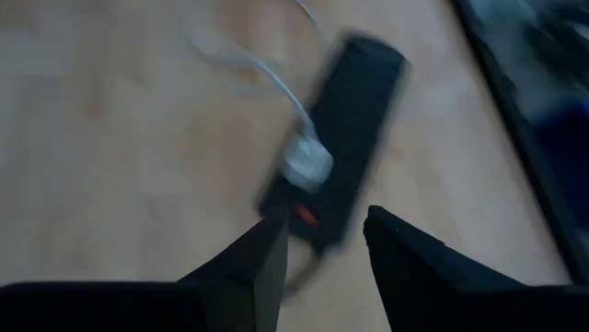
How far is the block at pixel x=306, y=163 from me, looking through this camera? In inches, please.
That's 12.6 inches.
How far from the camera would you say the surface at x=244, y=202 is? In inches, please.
Somewhere near 12.2 inches.
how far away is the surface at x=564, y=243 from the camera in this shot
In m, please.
About 0.360 metres.
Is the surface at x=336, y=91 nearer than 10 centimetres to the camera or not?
no
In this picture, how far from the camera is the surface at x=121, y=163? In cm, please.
Close to 30.0 centimetres.
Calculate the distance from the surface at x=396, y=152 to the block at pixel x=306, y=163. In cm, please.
Estimated: 12.4 centimetres.
